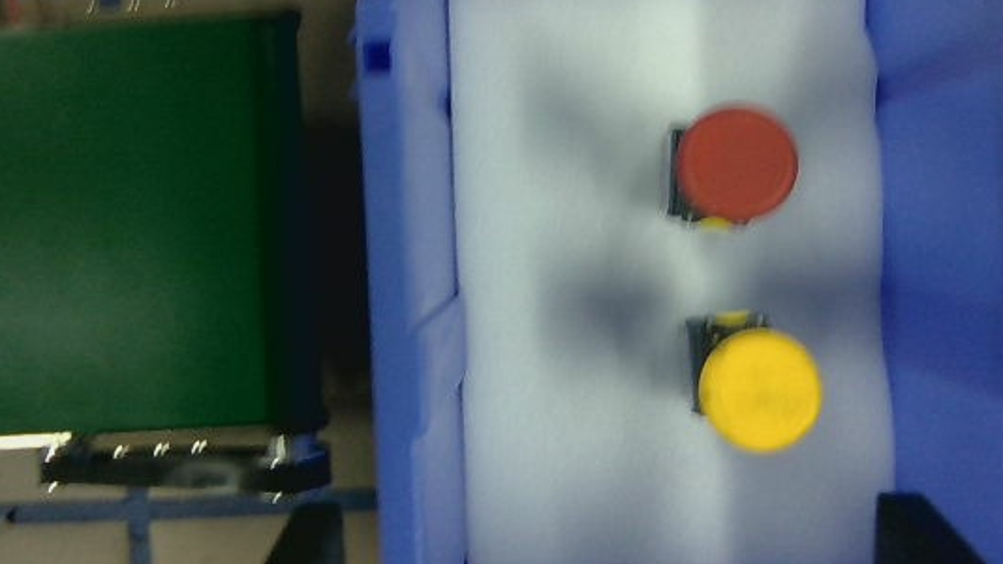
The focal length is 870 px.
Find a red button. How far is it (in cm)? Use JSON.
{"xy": [737, 156], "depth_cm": 27.3}
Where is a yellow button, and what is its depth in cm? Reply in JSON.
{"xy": [757, 382], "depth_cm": 27.4}
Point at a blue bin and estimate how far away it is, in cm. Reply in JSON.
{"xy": [968, 6], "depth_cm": 28.2}
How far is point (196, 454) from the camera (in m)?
0.32
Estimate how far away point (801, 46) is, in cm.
35.4
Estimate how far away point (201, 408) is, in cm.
31.1
